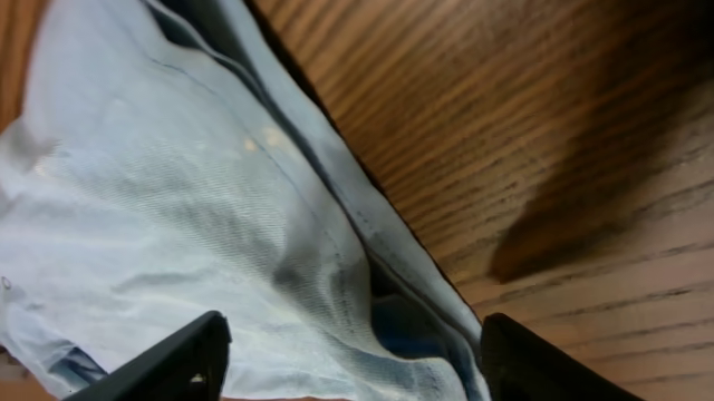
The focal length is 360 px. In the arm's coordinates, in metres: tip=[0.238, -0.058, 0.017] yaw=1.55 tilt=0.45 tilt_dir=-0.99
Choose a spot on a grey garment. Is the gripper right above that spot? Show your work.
Grey garment: at (174, 218)
Going straight down, the gripper lands at: (376, 280)
Error right in the image ≈ -0.070 m
Error up in the image ≈ 0.005 m
Image right, in the arm's axes = (cos(yaw), sin(yaw)) = (cos(1.55), sin(1.55)) = (0.021, 1.000)
Image up, in the arm's axes = (-sin(yaw), cos(yaw)) = (-1.000, 0.021)
Move = error right × image right + error up × image up = -0.070 × (0.021, 1.000) + 0.005 × (-1.000, 0.021) = (-0.006, -0.070) m
New position = tip + move = (0.238, -0.058) + (-0.006, -0.070) = (0.232, -0.128) m
Length of the move = √((-0.006)² + (-0.070)²) = 0.070 m
Lined up (within 0.02 m)? 0.070 ≥ 0.02, so no
